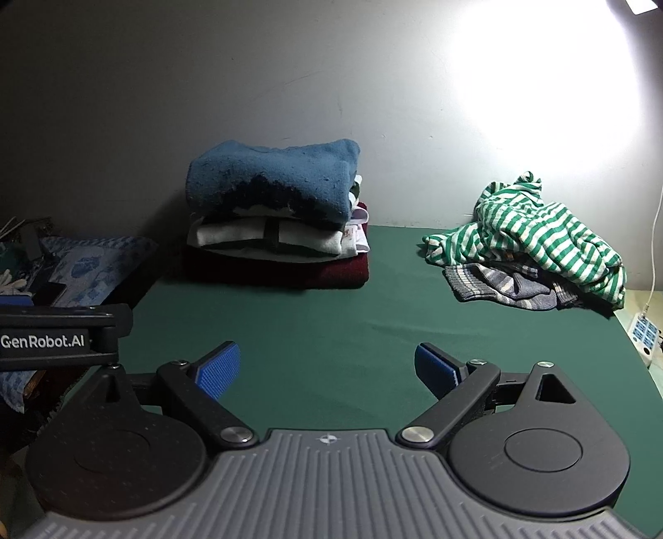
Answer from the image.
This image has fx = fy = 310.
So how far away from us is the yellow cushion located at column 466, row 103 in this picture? There isn't a yellow cushion in this view.
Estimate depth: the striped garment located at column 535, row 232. 40.6 centimeters.
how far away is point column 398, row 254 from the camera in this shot 51.4 centimeters.
